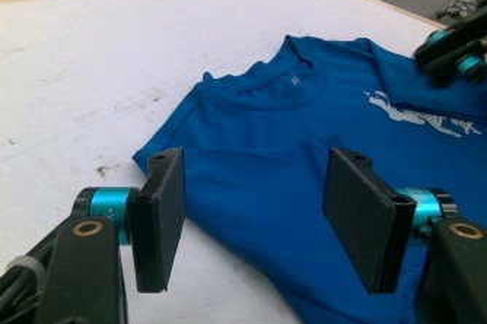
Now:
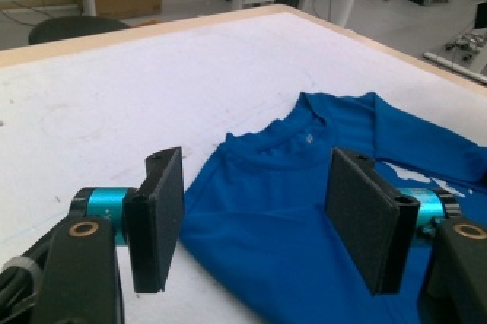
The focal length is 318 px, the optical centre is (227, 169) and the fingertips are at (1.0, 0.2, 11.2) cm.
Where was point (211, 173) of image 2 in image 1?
[186, 114]
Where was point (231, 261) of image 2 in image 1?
[207, 198]
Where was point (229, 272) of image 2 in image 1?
[205, 208]
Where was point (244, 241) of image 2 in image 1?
[222, 178]
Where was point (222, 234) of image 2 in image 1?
[198, 170]
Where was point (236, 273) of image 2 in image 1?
[213, 210]
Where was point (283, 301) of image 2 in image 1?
[266, 238]
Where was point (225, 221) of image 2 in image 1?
[202, 159]
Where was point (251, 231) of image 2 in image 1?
[230, 168]
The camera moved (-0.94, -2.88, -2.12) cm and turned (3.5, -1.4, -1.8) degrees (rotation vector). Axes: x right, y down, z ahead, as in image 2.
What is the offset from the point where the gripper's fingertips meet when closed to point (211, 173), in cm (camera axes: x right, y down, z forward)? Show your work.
Same point in image 1: (186, 114)
Lens distortion: small
With the camera's turn undone = (186, 114) rotated by (-3.5, 1.4, 1.8) degrees = (196, 133)
Parallax in y = 133 − 173 = -40 px
Pixels from centre = 133 − 169 = -36 px
Depth = (focal length × move down − pixels from centre × move ahead) / parallax = (318 × (-2.88) − (-36) × (-2.12)) / (-40) = (-915.84 − 76.32) / (-40) = -992.16 / (-40) = 24.8 cm
Right of the camera = (x − centre x) × depth / focal length = (211 − 227) × 24.8 / 318 = -1.2 cm
Down from the camera = (y − centre y) × depth / focal length = (173 − 169) × 24.8 / 318 = 0.3 cm
Offset = (right, down, depth) − fingertips = (-1.2, 0.3, 24.8) − (1.0, 0.2, 11.2) = (-2.2, 0.1, 13.6) cm
Is that point where the fingertips would close? no
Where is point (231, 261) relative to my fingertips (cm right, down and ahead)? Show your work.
Same point in image 1: (207, 198)
Lens distortion: small
With the camera's turn undone = (207, 198) rotated by (-3.5, 1.4, 1.8) degrees = (213, 217)
Parallax in y = 217 − 261 = -44 px
Pixels from centre = 217 − 169 = 48 px
Depth = (focal length × move down − pixels from centre × move ahead) / parallax = (318 × (-2.88) − 48 × (-2.12)) / (-44) = (-915.84 − (-101.76)) / (-44) = -814.08 / (-44) = 18.5 cm
Right of the camera = (x − centre x) × depth / focal length = (231 − 227) × 18.5 / 318 = 0.2 cm
Down from the camera = (y − centre y) × depth / focal length = (261 − 169) × 18.5 / 318 = 5.4 cm
Offset = (right, down, depth) − fingertips = (0.2, 5.4, 18.5) − (1.0, 0.2, 11.2) = (-0.8, 5.2, 7.3) cm
Is that point where the fingertips would close? no
